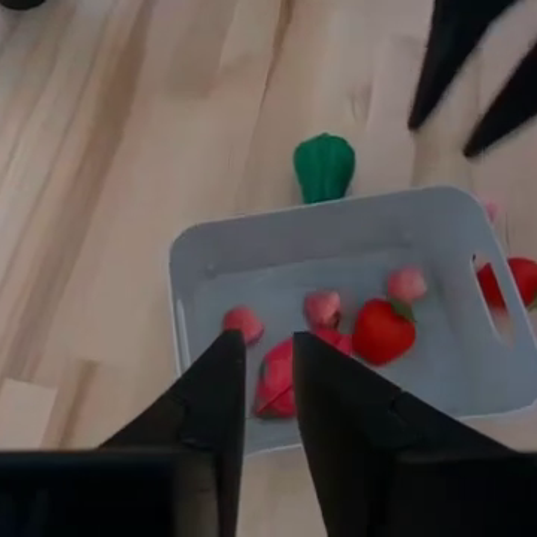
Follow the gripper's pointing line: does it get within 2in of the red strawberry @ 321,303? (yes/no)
No
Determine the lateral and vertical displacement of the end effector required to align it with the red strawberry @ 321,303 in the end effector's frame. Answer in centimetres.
5.6cm right, 7.9cm down
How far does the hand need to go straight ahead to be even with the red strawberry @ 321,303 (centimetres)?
~21.3cm
